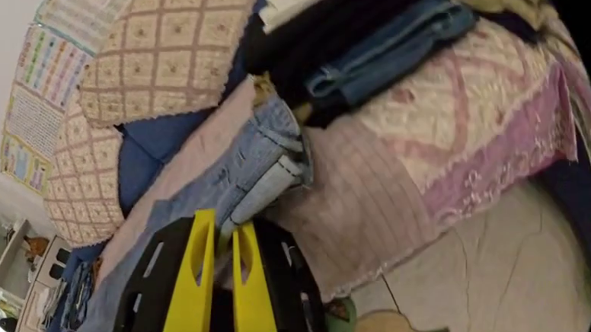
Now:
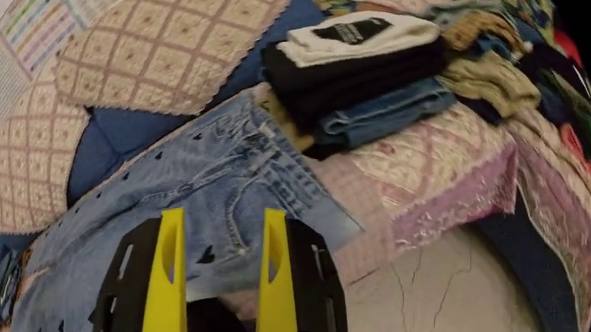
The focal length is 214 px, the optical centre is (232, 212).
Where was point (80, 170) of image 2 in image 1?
[126, 182]
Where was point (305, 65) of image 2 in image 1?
[273, 28]
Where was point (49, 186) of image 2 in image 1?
[103, 201]
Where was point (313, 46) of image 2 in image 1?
[280, 3]
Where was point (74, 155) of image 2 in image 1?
[117, 171]
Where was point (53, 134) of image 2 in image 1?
[95, 157]
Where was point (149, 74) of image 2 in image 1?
[159, 81]
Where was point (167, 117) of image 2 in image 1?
[188, 116]
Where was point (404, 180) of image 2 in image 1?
[433, 134]
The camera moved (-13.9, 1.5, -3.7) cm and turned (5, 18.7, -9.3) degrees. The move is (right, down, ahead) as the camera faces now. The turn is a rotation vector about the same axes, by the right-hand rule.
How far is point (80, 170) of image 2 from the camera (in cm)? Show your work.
Same point in image 1: (126, 182)
Lens distortion: too large to triangulate
Estimated depth ≈ 104.1 cm
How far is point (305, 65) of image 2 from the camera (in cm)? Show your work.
Same point in image 1: (273, 28)
Lens distortion: too large to triangulate
Estimated depth ≈ 38.4 cm
